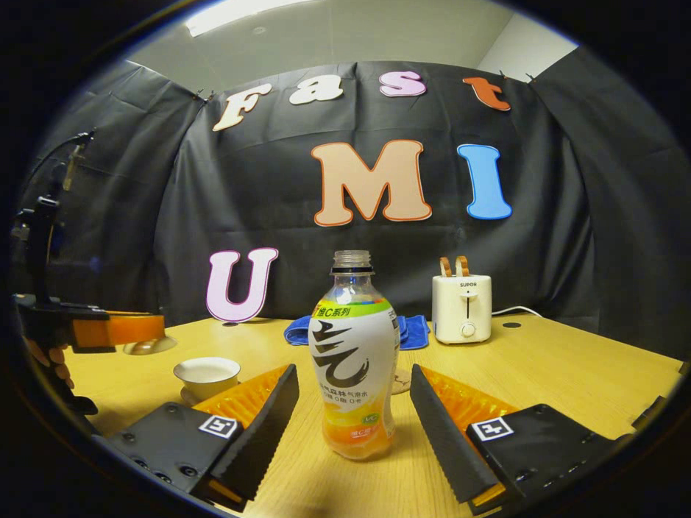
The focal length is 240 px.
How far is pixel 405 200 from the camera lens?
2.280ft

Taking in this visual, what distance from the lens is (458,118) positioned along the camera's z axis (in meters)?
0.67

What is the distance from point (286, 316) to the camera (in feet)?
2.62

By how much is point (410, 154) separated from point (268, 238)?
58.3cm

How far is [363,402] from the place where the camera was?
0.13 meters

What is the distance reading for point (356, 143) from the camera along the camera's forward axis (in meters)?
0.75

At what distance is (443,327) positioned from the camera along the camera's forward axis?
46.3 centimetres

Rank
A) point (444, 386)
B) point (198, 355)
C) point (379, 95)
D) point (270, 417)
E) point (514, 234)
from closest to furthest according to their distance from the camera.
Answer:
point (270, 417) < point (444, 386) < point (198, 355) < point (514, 234) < point (379, 95)

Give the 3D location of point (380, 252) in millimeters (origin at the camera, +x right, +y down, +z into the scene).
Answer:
(108, -22, 714)

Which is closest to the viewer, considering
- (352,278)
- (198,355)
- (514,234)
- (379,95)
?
(352,278)

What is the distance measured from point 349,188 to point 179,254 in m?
0.76

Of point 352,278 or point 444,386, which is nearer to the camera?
point 444,386

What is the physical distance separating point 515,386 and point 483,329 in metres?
0.21

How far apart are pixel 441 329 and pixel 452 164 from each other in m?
0.59

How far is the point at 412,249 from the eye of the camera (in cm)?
69.2

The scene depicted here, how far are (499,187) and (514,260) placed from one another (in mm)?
278

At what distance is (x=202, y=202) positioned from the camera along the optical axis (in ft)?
2.78

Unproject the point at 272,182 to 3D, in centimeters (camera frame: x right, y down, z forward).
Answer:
(-27.1, -31.8, 79.9)

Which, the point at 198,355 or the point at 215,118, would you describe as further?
the point at 215,118

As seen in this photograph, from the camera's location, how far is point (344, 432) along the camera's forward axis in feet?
0.42

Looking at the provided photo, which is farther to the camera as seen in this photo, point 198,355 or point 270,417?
point 198,355

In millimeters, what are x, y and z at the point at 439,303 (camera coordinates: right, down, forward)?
(208, 112, 484)

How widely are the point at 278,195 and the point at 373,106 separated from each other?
1.819ft
